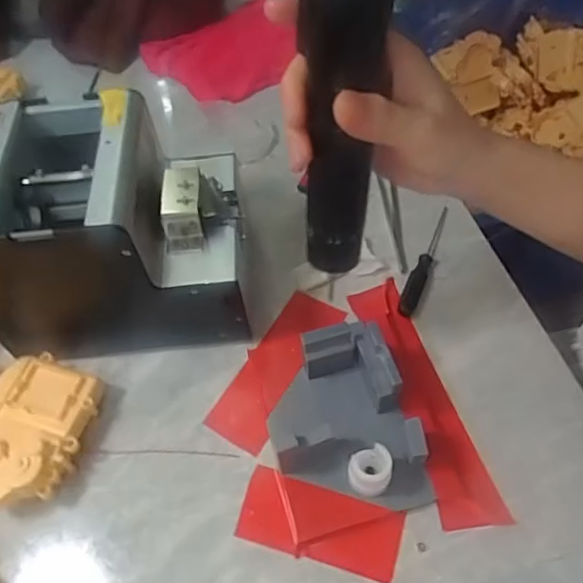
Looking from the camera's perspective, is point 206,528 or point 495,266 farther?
point 495,266

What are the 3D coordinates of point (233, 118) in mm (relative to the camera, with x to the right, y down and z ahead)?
(-59, -175, 577)

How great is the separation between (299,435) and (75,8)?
567 mm

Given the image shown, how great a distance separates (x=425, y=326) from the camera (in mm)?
435

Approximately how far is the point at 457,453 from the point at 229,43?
0.499m

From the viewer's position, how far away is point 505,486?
0.364 meters

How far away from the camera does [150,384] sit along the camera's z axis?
1.396 feet

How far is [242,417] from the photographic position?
40.4cm

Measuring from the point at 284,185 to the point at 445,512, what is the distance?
31.3cm

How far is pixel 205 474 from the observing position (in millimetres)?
384

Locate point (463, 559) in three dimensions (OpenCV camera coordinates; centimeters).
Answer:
(10.4, 16.3, 34.4)

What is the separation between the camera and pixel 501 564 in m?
0.342

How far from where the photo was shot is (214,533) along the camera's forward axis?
1.188 ft

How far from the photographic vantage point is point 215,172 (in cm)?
44.3

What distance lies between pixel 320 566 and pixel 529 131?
63.2 centimetres

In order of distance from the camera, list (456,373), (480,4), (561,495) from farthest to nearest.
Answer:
1. (480,4)
2. (456,373)
3. (561,495)

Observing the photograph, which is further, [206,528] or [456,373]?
[456,373]

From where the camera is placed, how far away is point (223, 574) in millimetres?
348

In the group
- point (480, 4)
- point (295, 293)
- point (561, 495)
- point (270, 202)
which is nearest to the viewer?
point (561, 495)

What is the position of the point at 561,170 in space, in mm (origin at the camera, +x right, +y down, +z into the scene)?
(161, -72, 339)

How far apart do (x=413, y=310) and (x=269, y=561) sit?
0.685 feet

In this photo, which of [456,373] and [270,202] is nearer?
[456,373]

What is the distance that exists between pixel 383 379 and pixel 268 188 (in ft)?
0.774
